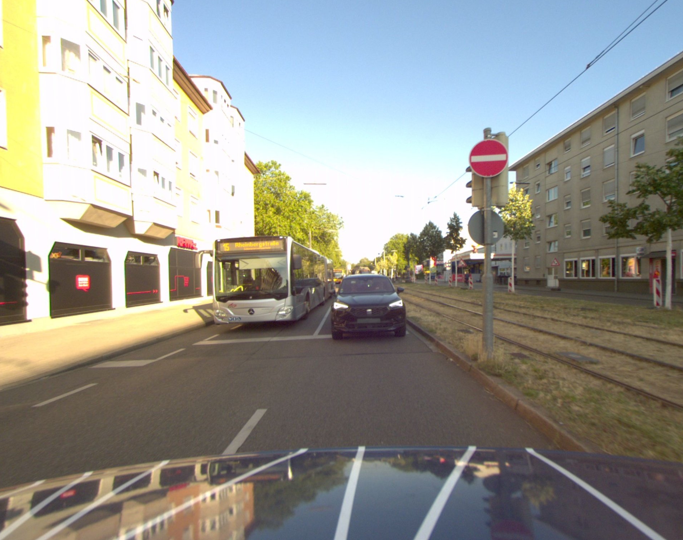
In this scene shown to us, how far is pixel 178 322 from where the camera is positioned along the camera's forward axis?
1291 cm

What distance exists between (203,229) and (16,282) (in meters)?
13.3

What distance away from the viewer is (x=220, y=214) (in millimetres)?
23647

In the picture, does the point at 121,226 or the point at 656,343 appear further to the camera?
the point at 121,226

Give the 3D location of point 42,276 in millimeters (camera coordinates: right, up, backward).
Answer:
(-9147, -233, -10733)

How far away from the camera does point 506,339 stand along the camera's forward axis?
7.98 meters

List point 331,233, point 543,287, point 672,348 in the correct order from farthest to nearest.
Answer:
1. point 331,233
2. point 543,287
3. point 672,348

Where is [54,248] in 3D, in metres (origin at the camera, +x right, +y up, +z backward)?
(-9.25, 0.66, -11.33)

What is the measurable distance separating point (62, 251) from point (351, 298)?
33.1 feet

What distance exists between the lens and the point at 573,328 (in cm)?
915

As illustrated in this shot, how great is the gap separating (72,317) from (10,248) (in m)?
2.98

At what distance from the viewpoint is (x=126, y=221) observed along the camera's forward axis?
1432cm

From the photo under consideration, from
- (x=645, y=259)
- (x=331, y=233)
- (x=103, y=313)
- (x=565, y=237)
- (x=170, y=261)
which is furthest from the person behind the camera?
(x=331, y=233)

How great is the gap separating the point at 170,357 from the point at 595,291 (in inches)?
1215

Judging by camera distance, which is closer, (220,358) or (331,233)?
(220,358)

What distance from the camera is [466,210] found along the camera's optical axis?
5348 mm

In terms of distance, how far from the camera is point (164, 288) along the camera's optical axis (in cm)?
1775

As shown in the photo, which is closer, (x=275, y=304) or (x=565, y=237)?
(x=275, y=304)

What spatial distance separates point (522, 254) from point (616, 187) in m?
14.1

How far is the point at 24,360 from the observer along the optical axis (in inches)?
289

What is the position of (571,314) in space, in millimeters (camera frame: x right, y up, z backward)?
(9039, -1740, -12099)

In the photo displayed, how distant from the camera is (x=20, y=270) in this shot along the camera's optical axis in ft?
33.2

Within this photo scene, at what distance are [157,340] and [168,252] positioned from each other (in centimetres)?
1001
